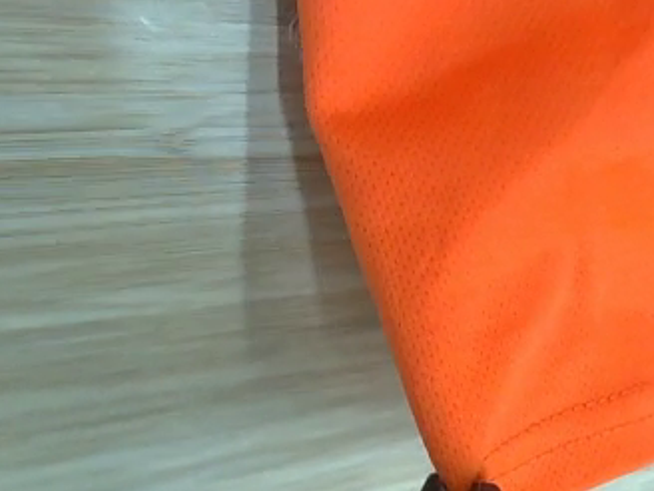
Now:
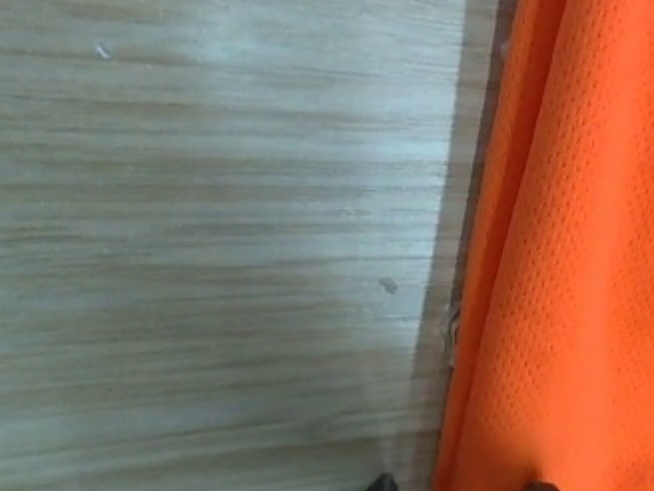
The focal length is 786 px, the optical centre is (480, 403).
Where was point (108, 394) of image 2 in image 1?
out of view
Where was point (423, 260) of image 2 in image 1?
out of view
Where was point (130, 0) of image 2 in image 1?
out of view
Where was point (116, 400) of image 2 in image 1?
out of view
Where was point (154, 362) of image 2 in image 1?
out of view
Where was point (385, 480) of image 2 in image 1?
on the gripper
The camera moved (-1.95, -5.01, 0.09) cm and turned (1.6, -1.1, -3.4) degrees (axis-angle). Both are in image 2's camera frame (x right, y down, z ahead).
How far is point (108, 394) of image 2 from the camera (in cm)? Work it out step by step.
Match in image 1: out of view, so can't triangulate
Depth ≈ 12.1 cm
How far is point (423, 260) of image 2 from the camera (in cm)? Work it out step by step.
Match in image 1: out of view, so can't triangulate
Depth ≈ 13.5 cm
